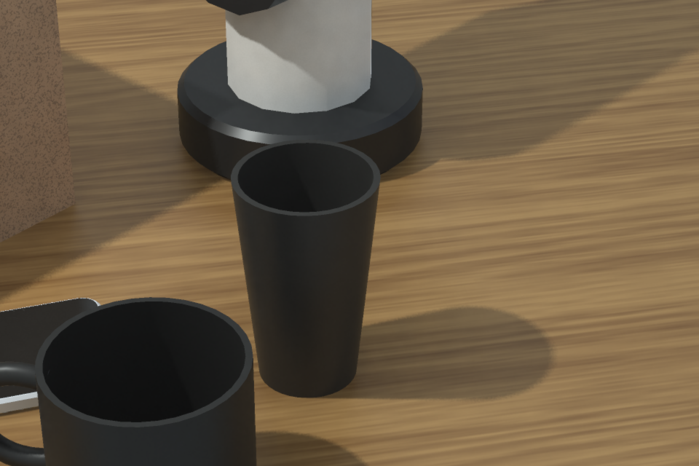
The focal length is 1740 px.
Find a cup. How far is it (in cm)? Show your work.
Position in the image: (306, 259)
Edge pixels: (279, 392), (310, 139)
Span in pixels = √((310 − 279)² + (392 − 139)²) = 255 px
True span ≈ 11.6 cm
Depth = focal length × true span / span in pixels = 1740 × 11.6 / 255 = 79.2 cm
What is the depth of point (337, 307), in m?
0.767
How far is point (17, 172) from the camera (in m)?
0.896
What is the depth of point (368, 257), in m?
0.771
